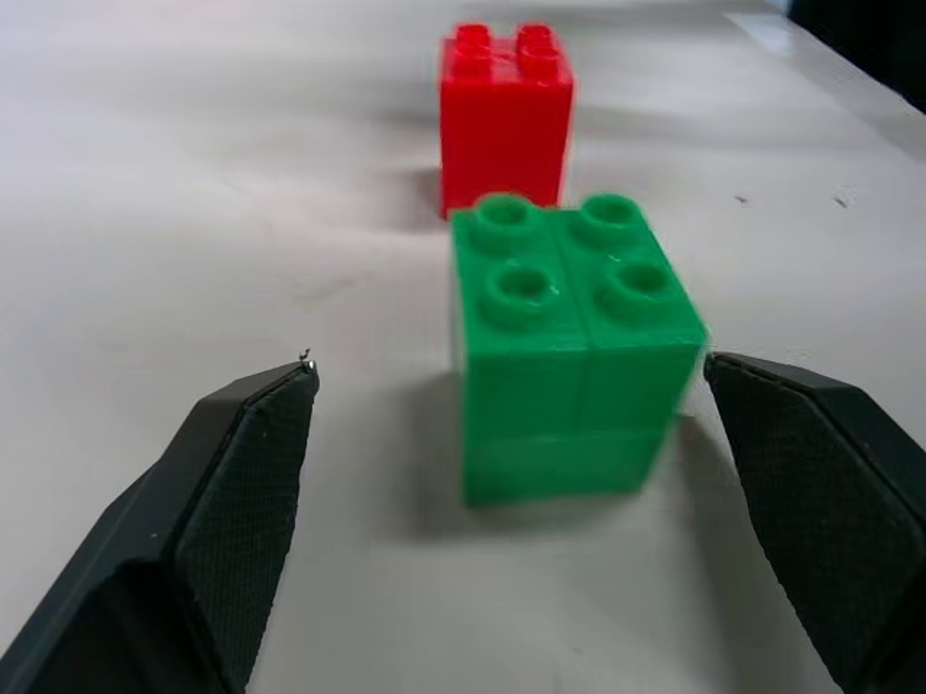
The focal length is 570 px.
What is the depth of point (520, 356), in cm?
7.5
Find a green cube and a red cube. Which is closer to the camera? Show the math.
Green cube: pixel (572, 339), depth ≈ 7.6 cm
Red cube: pixel (505, 116), depth ≈ 14.0 cm
Comparison: 7.6 < 14.0
Closer: green cube
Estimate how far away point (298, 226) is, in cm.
15.2
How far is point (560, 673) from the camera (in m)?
0.08
